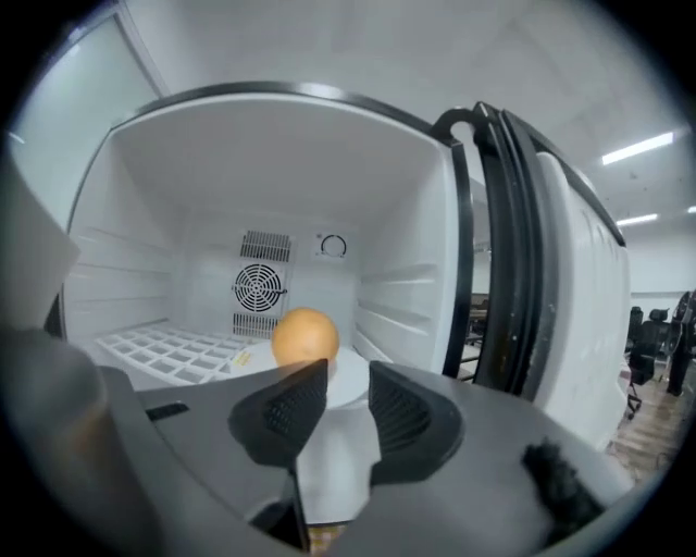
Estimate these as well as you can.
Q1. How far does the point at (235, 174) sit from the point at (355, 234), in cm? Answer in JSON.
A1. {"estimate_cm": 20.6}

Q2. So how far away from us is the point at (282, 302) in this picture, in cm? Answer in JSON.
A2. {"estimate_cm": 26.6}

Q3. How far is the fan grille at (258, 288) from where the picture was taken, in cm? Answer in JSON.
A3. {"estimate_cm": 25.7}

